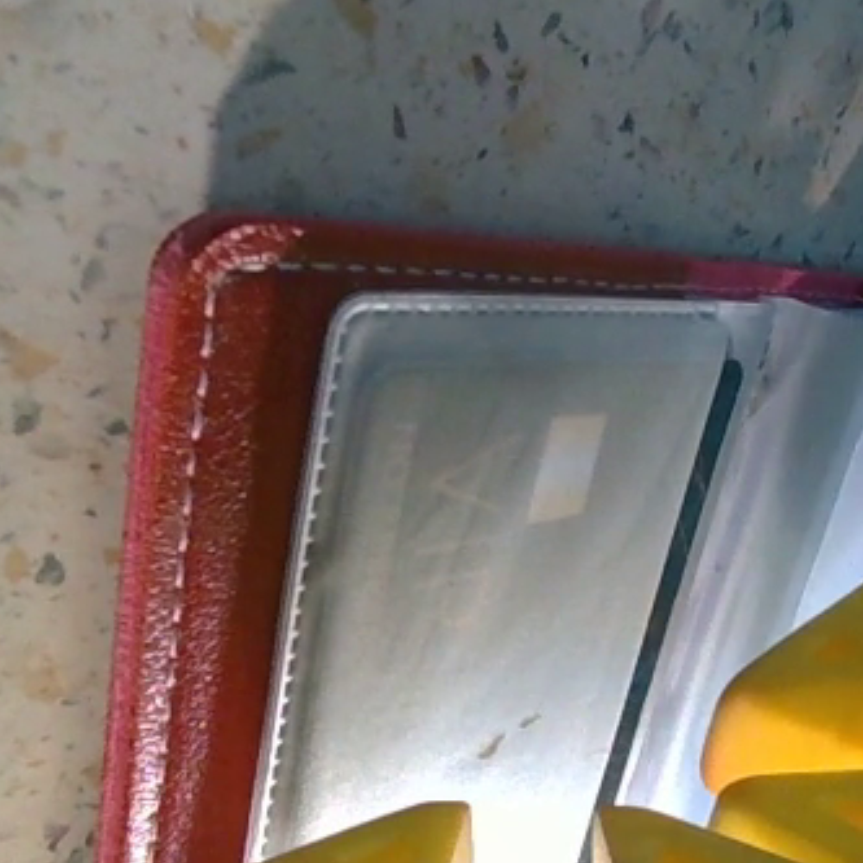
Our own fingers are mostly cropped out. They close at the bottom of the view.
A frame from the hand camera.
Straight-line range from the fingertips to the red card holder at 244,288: 2.3in.
